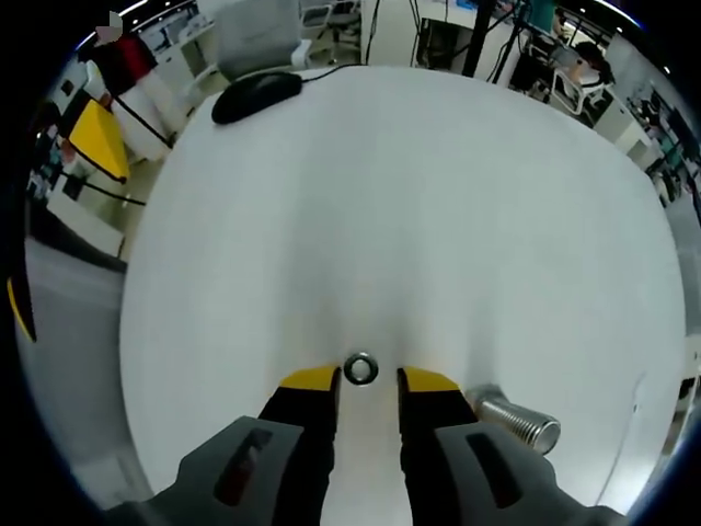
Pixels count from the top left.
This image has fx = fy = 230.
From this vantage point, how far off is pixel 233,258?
Roughly 14.4cm
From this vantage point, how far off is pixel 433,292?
Roughly 13.5cm
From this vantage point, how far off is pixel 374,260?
Roughly 14.2cm
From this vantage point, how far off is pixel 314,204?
Roughly 15.4cm
